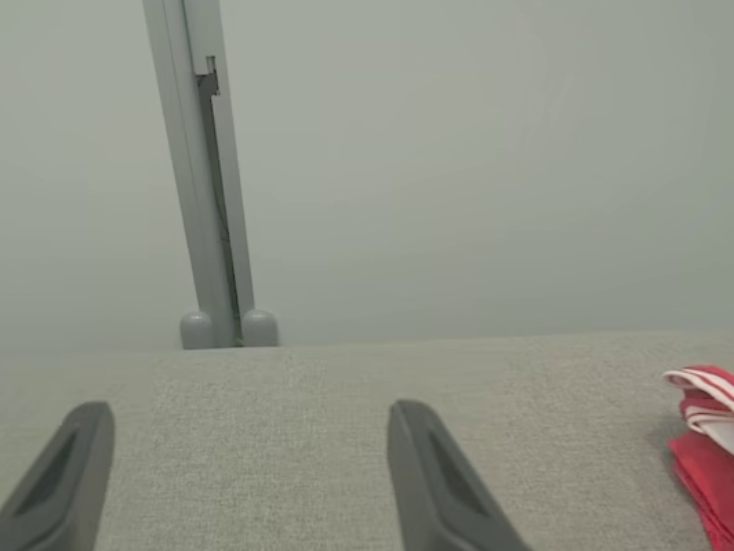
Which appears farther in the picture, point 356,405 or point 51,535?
point 356,405

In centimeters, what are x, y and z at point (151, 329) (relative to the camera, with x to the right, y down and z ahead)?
(-24.9, 6.0, 75.6)

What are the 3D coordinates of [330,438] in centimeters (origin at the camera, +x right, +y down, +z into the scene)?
(-1.8, 7.8, 32.4)

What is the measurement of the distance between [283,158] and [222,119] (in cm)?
7.0

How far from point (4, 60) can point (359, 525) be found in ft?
1.96

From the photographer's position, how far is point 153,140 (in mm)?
676

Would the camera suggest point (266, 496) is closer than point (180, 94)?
Yes

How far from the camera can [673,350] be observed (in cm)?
41.4

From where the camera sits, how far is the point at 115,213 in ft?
2.30

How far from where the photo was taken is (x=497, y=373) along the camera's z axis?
390mm

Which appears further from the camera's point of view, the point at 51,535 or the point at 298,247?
the point at 298,247

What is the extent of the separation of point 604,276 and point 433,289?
0.17 m

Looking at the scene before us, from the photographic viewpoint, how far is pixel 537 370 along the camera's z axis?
39.2 cm

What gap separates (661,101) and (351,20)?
28.3 cm

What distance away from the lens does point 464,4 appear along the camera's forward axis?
0.64 meters

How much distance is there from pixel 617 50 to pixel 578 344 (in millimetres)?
340

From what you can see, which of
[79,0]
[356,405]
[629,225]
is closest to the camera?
[356,405]

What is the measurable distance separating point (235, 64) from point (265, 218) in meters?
0.15

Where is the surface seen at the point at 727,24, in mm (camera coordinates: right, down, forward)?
(295, -206, 653)

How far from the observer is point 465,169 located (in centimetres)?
69.3

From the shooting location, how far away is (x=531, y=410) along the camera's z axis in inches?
13.83

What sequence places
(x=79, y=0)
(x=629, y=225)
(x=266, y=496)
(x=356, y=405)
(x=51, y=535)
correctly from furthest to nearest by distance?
(x=629, y=225) → (x=79, y=0) → (x=356, y=405) → (x=266, y=496) → (x=51, y=535)

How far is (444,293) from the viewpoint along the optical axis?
0.74 meters
